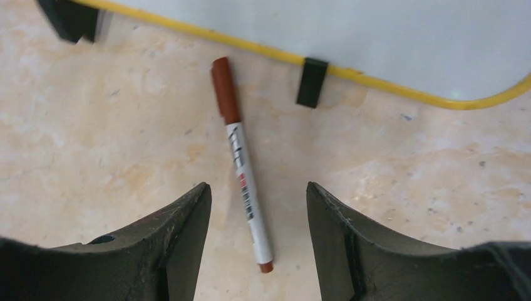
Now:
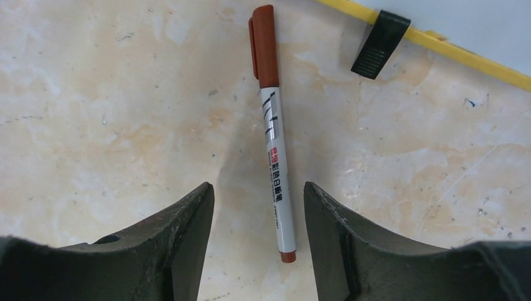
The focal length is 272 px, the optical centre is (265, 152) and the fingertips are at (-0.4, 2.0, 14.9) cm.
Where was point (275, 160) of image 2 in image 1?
[244, 184]
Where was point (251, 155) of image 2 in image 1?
[225, 182]
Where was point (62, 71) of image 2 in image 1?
[64, 127]
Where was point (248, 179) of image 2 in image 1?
[224, 202]
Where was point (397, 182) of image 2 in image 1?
[353, 192]
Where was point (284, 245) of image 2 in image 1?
[261, 257]
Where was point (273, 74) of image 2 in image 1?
[234, 112]
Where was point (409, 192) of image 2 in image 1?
[365, 200]
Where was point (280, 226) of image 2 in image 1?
[255, 240]
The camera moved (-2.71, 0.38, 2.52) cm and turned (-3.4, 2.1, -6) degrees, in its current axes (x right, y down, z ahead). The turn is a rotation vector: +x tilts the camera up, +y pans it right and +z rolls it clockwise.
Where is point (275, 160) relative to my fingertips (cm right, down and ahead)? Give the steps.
Same point in image 1: (244, 184)
Lens distortion: small
With the camera's turn undone = (244, 184) rotated by (3.4, -2.1, 6) degrees = (232, 165)
Parallax in x = 232 - 275 = -43 px
Pixels from centre = 232 - 265 = -33 px
Depth = (focal length × move right - pixels from centre × move ahead) / parallax = (272 × (-2.71) - (-33) × 2.52) / (-43) = (-737.12 - (-83.16)) / (-43) = -653.96 / (-43) = 15.2 cm
Right of the camera = (x - centre x) × depth / focal length = (275 - 265) × 15.2 / 272 = 0.6 cm
Down from the camera = (y - centre y) × depth / focal length = (160 - 152) × 15.2 / 272 = 0.4 cm
From the fingertips = (right, down, depth) - fingertips = (0.6, 0.4, 15.2) - (-0.4, 2.0, 14.9) = (1.0, -1.6, 0.3) cm
Between the fingers? maybe
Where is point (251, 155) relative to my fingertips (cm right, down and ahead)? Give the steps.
Same point in image 1: (225, 182)
Lens distortion: small
With the camera's turn undone = (225, 182) rotated by (3.4, -2.1, 6) degrees = (213, 161)
Parallax in x = 213 - 251 = -38 px
Pixels from centre = 213 - 265 = -52 px
Depth = (focal length × move right - pixels from centre × move ahead) / parallax = (272 × (-2.71) - (-52) × 2.52) / (-38) = (-737.12 - (-131.04)) / (-38) = -606.08 / (-38) = 15.9 cm
Right of the camera = (x - centre x) × depth / focal length = (251 - 265) × 15.9 / 272 = -0.8 cm
Down from the camera = (y - centre y) × depth / focal length = (155 - 152) × 15.9 / 272 = 0.2 cm
From the fingertips = (right, down, depth) - fingertips = (-0.8, 0.2, 15.9) - (-0.4, 2.0, 14.9) = (-0.4, -1.8, 1.0) cm
Between the fingers? no
